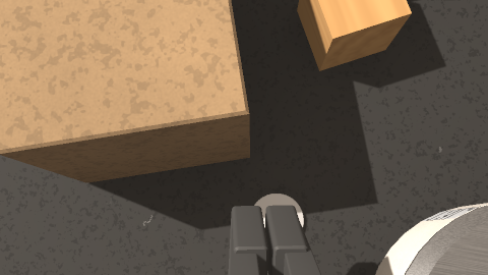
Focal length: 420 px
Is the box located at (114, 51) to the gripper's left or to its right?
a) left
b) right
a

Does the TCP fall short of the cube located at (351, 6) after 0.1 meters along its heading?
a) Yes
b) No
b

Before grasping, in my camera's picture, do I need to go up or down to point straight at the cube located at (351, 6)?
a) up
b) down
a

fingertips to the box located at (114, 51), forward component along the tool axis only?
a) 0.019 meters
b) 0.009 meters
a

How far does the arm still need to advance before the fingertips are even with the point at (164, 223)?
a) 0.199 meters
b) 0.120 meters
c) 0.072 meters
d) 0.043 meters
d

